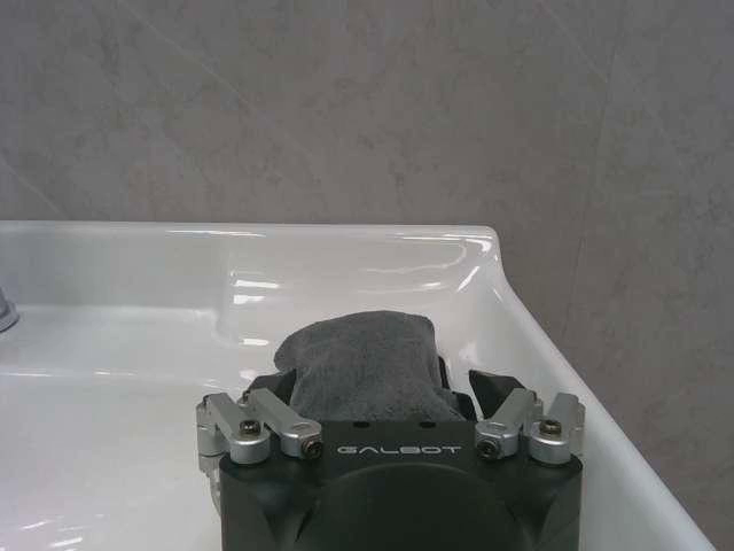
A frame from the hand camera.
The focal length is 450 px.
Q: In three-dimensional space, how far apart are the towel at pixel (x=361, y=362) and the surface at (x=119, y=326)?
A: 9.2 inches
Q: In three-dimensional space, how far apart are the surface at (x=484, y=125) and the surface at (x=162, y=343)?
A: 11.7 inches
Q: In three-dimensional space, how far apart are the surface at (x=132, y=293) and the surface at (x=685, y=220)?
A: 18.5 inches
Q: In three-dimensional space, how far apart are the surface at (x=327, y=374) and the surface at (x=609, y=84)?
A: 12.4 inches
